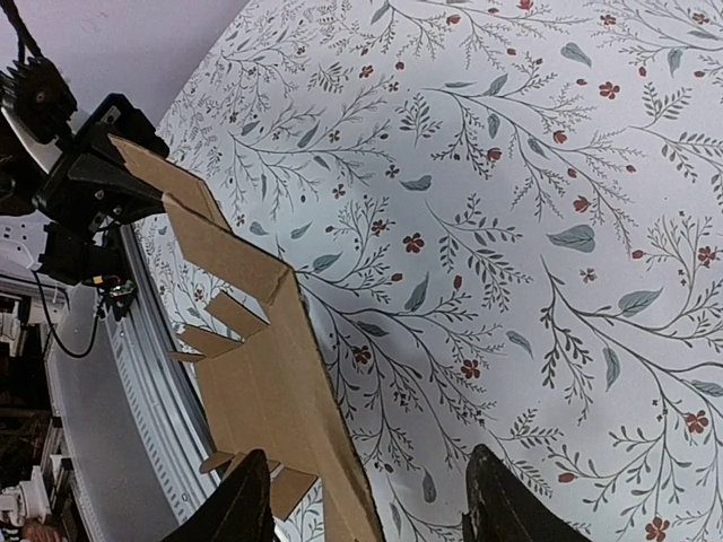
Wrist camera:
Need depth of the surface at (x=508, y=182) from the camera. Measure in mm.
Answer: 265 mm
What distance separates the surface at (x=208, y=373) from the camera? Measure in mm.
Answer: 366 mm
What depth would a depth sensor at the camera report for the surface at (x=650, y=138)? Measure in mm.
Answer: 212 mm
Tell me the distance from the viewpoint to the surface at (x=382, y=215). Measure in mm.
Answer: 316 mm
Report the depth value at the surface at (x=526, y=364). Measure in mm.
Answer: 234 mm
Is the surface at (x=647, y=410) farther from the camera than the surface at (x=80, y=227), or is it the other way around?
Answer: The surface at (x=80, y=227)
